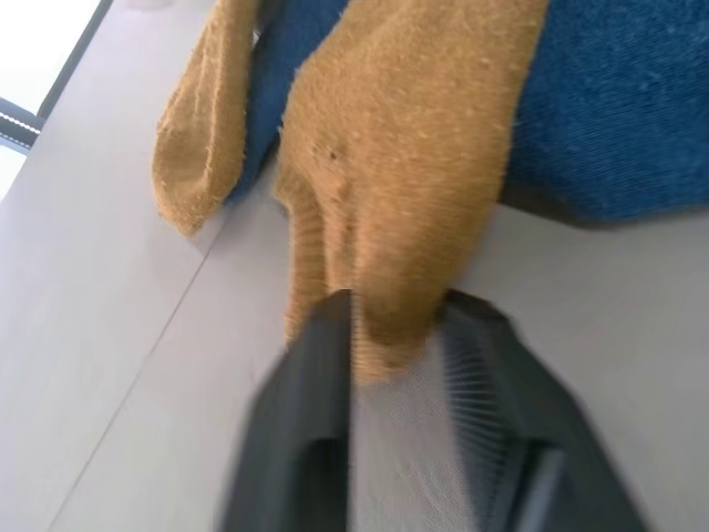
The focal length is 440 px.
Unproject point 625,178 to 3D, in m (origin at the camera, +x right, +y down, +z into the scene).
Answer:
(0.058, -0.019, 0.092)

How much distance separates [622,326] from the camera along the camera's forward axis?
3.52 inches

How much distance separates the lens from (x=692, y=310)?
83mm

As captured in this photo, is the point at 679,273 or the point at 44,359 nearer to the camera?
the point at 679,273

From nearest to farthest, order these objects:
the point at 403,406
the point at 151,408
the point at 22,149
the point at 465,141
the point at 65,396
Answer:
the point at 465,141 → the point at 403,406 → the point at 151,408 → the point at 65,396 → the point at 22,149

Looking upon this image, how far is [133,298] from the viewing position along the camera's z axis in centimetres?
23.6

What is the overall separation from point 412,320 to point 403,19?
7.1 centimetres

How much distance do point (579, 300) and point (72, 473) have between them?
0.246m

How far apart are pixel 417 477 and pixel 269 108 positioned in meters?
0.152

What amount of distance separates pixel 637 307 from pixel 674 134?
36mm

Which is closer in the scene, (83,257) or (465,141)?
(465,141)

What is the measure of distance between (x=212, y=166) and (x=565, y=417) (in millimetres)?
154

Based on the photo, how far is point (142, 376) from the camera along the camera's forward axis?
0.205 m

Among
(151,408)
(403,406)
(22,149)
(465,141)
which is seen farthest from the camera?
(22,149)

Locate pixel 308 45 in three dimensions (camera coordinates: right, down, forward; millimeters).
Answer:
(-19, -90, 177)

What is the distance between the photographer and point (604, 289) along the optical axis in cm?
9.3

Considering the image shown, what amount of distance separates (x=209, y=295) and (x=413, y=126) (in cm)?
13.1

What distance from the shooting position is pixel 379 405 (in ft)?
0.372

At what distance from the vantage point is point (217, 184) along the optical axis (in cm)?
17.4

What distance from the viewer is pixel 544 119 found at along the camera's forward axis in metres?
0.092

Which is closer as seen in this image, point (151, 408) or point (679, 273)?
point (679, 273)

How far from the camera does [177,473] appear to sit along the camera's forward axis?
165 millimetres

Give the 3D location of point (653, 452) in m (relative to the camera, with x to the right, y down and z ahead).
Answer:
(0.055, 0.034, 0.080)
